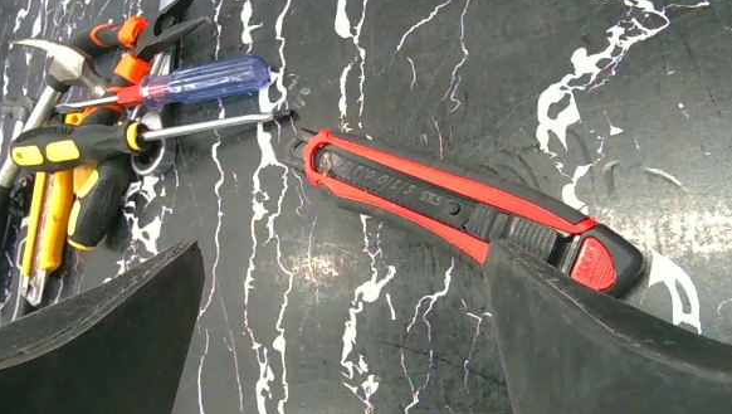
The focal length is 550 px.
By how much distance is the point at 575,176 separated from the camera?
0.673 ft

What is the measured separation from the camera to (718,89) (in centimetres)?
18.5

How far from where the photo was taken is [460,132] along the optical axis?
0.233 metres

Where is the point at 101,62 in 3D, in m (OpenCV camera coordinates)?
(-0.201, -0.110, 0.401)

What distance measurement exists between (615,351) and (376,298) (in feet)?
0.542

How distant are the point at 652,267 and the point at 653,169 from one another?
1.34 inches

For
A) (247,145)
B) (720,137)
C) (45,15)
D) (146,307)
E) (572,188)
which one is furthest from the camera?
(45,15)

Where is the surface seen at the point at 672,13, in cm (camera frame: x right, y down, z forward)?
(11.1, -7.0, 19.6)

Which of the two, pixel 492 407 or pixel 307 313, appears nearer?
pixel 492 407

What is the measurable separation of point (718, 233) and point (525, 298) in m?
0.100

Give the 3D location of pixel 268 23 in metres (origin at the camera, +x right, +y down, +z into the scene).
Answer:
(-0.057, -0.106, 0.309)

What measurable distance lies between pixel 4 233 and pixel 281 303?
0.921 feet

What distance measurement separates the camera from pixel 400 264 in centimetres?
23.7

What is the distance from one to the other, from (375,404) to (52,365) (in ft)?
0.577

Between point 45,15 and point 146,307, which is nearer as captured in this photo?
point 146,307

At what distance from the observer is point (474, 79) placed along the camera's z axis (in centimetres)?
23.3

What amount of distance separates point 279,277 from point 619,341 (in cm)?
20.7

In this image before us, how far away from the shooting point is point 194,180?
31.9 centimetres

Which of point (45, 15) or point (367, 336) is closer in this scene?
point (367, 336)

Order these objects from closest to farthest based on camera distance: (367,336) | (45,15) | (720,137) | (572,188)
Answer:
(720,137)
(572,188)
(367,336)
(45,15)

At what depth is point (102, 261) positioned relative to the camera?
35.3 centimetres

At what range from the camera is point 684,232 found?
0.184 m

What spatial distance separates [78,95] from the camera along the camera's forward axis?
1.267 feet
